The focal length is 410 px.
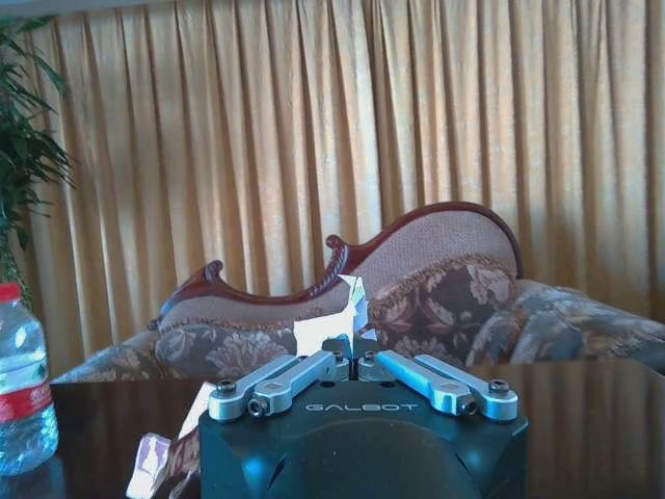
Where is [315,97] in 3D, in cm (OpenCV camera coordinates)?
(-7.5, -87.5, 228.3)

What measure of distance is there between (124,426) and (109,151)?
2285 millimetres

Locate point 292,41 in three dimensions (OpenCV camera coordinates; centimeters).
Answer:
(-20.4, -118.8, 226.9)

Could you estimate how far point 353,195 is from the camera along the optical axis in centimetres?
232.4

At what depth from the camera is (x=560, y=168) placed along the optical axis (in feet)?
7.401

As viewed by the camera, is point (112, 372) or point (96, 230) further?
point (96, 230)

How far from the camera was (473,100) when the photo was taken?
7.398ft

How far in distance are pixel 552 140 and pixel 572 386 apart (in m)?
2.102

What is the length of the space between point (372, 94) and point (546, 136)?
98.9 cm

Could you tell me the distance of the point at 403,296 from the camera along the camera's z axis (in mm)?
1550

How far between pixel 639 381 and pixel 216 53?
95.99 inches

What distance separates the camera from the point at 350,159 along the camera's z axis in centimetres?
230.6

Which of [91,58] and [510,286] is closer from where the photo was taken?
[510,286]

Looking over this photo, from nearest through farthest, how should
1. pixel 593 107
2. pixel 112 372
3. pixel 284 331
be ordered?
1. pixel 112 372
2. pixel 284 331
3. pixel 593 107

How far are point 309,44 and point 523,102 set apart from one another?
1228mm

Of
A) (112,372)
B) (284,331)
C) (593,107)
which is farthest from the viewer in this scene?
(593,107)

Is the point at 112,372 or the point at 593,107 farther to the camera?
the point at 593,107

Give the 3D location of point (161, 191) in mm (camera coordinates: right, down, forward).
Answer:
(-991, -361, 2402)

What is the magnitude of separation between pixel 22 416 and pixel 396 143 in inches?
84.46

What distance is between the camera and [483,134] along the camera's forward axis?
227.3 cm

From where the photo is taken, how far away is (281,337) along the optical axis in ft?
5.306

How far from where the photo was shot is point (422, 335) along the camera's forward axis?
4.935 ft

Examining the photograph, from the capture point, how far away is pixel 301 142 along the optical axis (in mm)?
2307
